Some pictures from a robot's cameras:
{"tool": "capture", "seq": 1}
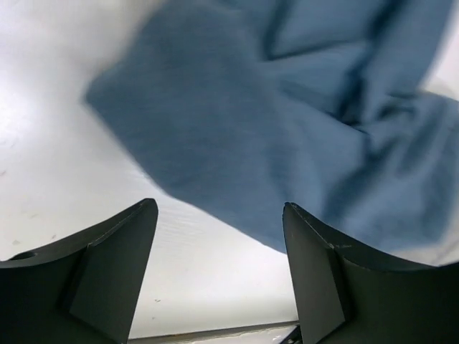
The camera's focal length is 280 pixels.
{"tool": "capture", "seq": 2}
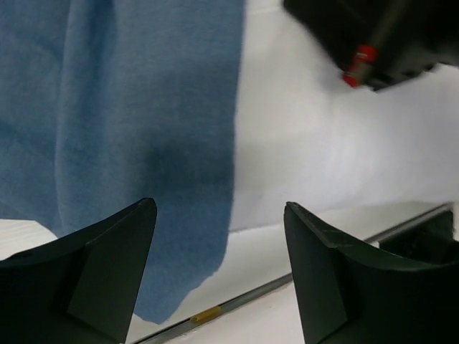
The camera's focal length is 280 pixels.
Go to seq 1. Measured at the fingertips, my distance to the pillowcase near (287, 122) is 137 mm.
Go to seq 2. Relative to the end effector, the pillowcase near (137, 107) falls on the left.
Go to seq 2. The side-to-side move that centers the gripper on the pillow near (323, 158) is 75 mm right.
